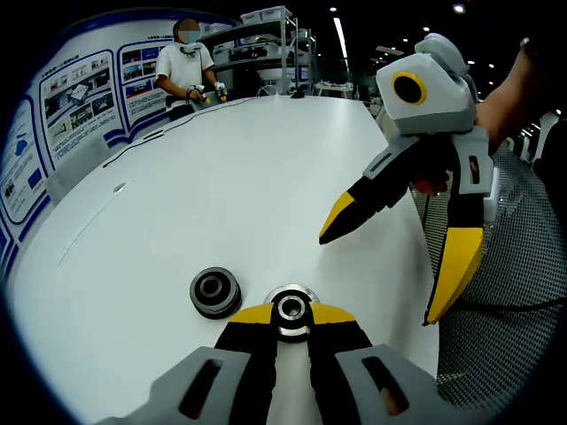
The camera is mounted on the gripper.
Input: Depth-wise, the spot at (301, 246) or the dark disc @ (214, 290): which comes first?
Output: The dark disc @ (214, 290)
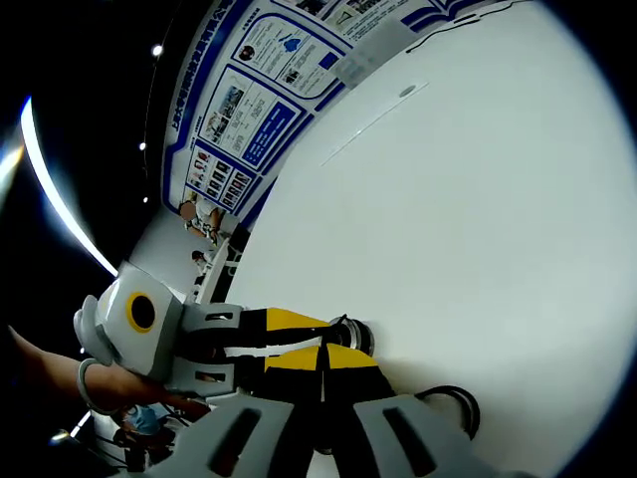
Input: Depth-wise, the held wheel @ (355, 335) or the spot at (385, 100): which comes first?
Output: The held wheel @ (355, 335)
